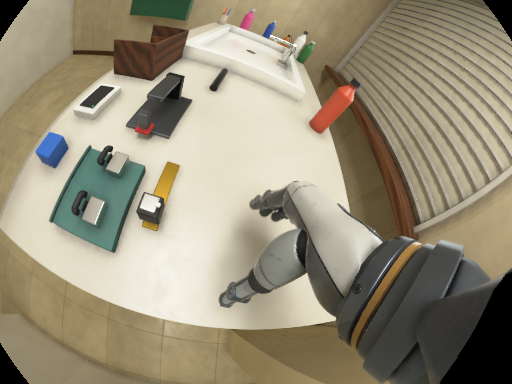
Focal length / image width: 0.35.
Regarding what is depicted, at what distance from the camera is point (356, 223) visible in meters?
0.080

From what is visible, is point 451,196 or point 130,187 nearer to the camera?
point 130,187

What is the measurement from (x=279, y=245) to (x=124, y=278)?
0.219 m

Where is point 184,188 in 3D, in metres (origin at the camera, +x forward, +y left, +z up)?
(0.274, 0.115, 0.006)

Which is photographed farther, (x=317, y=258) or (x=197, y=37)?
(x=197, y=37)

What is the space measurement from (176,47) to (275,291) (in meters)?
0.665

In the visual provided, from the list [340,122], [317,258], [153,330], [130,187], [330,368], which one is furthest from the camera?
[340,122]

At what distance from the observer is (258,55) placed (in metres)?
0.738

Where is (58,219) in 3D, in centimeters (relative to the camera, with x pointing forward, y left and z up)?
(13.9, 28.0, -3.9)

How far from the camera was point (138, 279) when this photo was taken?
0.598 feet

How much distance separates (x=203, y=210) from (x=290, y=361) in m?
0.573

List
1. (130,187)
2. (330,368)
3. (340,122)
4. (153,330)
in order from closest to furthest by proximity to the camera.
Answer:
(130,187) < (330,368) < (153,330) < (340,122)

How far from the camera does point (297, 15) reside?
1.225 m

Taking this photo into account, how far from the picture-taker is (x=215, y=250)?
0.250 m

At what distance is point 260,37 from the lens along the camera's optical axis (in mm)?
885

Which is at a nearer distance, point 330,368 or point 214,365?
point 330,368

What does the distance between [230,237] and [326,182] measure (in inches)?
11.64

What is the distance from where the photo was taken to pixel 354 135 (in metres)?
1.269

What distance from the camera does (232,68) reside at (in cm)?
50.8

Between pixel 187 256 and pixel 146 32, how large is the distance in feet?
8.921

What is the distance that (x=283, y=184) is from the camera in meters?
0.369

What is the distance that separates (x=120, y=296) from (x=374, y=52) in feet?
7.131

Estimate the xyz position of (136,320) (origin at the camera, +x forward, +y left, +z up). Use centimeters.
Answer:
(65.2, 66.2, -71.2)
